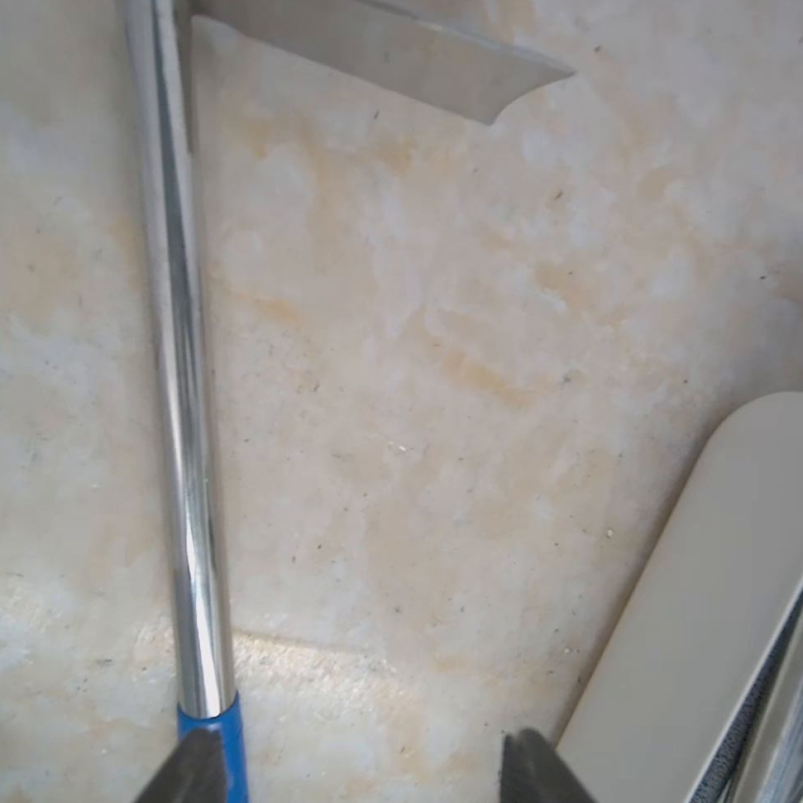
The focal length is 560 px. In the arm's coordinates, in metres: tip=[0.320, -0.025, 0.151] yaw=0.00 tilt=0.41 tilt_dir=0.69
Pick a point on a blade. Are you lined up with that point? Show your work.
Blade: at (358, 35)
Where the gripper would land: (230, 481)
Offset right in the image: about 0.045 m
Offset up in the image: about 0.148 m
Image right, in the arm's axes = (cos(yaw), sin(yaw)) = (cos(0.00), sin(0.00)) = (1.000, 0.000)
Image up, in the arm's axes = (-sin(yaw), cos(yaw)) = (0.000, 1.000)
Move = offset right * image right + offset up * image up = 0.045 * (1.000, 0.000) + 0.148 * (0.000, 1.000) = (0.045, 0.148) m
Goal = tip + move = (0.320, -0.025) + (0.045, 0.148) = (0.365, 0.123) m
Distance to move = sqrt(0.045^2 + 0.148^2) = 0.155 m
Lined up (within 0.02 m)? 0.155 >= 0.02, so no
